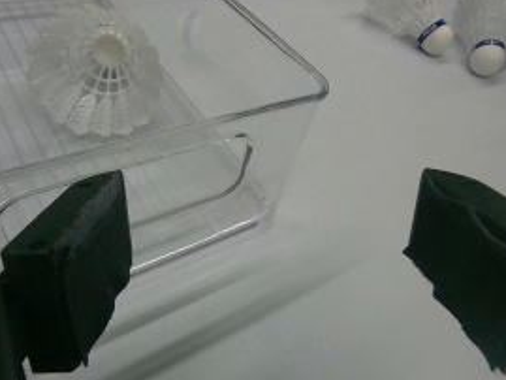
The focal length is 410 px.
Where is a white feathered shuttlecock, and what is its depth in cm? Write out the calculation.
Location: (94, 74)
Edge pixels: (29, 65), (160, 74)
Apparent size = √((160 - 29)² + (74 - 65)²) = 131 px
Real size ≈ 7.0 cm
Distance = focal length × real size / apparent size = 410 × 7.0 / 131 = 21.9 cm
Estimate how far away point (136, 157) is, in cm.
12.3
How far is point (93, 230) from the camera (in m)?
0.082
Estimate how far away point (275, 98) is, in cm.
18.6
